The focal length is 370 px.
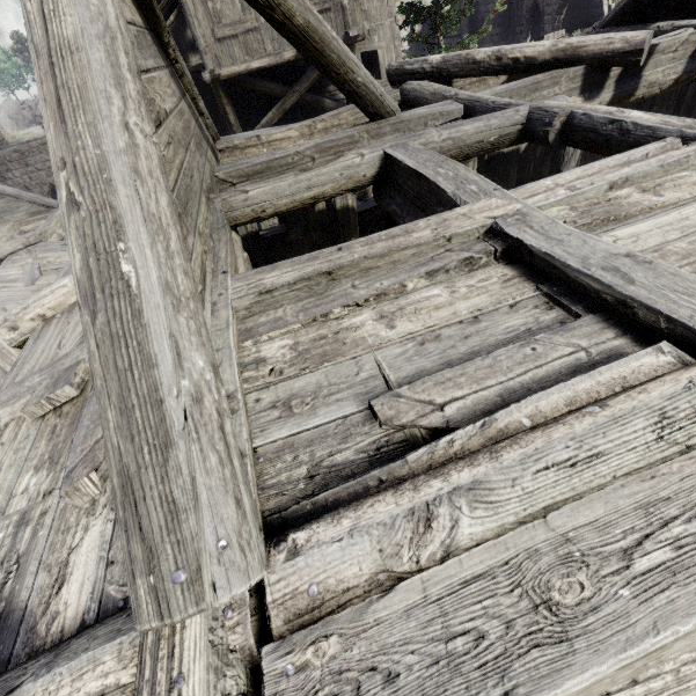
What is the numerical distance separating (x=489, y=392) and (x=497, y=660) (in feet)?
3.57

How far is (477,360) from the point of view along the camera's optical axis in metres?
1.99

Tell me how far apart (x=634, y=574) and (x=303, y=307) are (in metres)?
2.22

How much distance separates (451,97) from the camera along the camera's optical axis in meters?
6.51

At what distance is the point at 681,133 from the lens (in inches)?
132

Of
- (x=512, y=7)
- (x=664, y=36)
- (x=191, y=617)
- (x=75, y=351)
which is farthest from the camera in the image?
(x=512, y=7)

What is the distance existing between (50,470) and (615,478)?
299cm

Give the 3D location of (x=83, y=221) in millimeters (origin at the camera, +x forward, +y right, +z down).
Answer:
(1455, -1025, -489)

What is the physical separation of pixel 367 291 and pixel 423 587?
74.8 inches

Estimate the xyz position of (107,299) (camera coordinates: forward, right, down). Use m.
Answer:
(1.35, -0.87, -0.17)

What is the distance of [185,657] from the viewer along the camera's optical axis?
3.61 feet

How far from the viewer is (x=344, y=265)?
279 centimetres

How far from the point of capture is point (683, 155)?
3.01m

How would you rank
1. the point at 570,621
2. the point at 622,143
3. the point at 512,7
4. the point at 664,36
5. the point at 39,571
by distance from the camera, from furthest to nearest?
the point at 512,7
the point at 664,36
the point at 622,143
the point at 39,571
the point at 570,621

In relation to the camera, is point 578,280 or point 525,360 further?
point 578,280

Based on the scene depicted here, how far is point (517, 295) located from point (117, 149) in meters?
2.29

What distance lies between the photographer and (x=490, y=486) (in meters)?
1.31

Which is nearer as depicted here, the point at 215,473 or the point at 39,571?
the point at 215,473

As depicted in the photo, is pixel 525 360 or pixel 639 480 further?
pixel 525 360

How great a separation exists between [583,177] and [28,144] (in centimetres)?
3159

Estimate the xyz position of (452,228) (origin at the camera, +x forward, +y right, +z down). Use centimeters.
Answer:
(295, 82, -94)

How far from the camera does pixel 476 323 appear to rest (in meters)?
2.30

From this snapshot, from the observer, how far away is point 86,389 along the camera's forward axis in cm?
280
